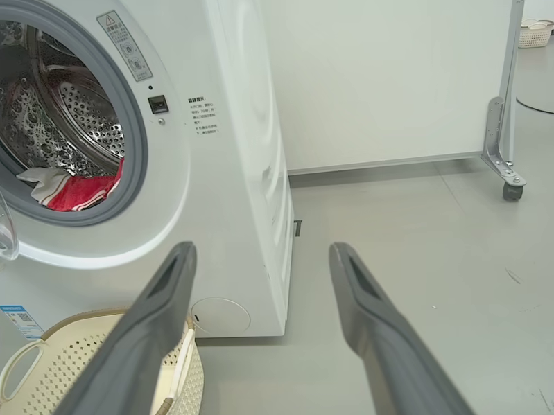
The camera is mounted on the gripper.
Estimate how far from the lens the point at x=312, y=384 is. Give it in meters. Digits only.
0.513

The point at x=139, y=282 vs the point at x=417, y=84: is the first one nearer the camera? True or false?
true

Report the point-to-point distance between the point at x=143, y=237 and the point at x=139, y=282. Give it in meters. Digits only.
0.088

